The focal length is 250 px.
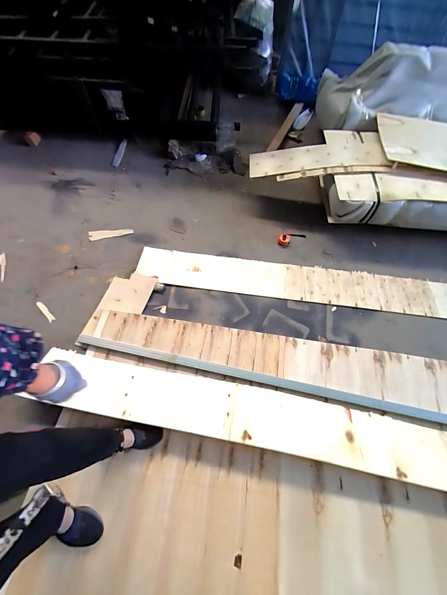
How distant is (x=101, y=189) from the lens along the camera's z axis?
1727 mm

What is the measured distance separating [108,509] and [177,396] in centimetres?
44.2

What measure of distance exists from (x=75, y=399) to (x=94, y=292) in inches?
21.95

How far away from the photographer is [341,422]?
40.46 inches

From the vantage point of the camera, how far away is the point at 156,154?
6.603ft

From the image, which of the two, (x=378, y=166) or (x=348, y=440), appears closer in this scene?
(x=348, y=440)

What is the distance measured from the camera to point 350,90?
188.2 cm

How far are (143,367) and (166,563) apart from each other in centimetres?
67.4

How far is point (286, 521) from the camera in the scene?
0.93m

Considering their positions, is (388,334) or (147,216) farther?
(147,216)

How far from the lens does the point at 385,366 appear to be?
3.945ft

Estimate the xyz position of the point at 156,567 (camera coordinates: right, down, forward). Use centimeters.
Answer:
(-22.3, 90.5, 85.2)

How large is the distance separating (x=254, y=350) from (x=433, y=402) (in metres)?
0.83

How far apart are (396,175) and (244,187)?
3.079ft

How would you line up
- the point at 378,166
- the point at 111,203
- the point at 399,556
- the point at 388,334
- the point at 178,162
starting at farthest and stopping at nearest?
1. the point at 178,162
2. the point at 111,203
3. the point at 378,166
4. the point at 388,334
5. the point at 399,556

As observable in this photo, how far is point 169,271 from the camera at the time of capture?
1.42 m

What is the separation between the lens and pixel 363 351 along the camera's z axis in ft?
4.05

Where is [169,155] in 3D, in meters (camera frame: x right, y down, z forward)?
(-0.421, -1.116, 1.996)

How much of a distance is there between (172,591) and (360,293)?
1465mm

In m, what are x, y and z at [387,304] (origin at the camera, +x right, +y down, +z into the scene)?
(0.898, 0.041, 1.393)

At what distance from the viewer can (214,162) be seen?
1971 mm

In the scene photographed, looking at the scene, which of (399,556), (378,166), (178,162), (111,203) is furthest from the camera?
(178,162)

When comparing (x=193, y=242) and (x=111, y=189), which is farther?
(x=111, y=189)
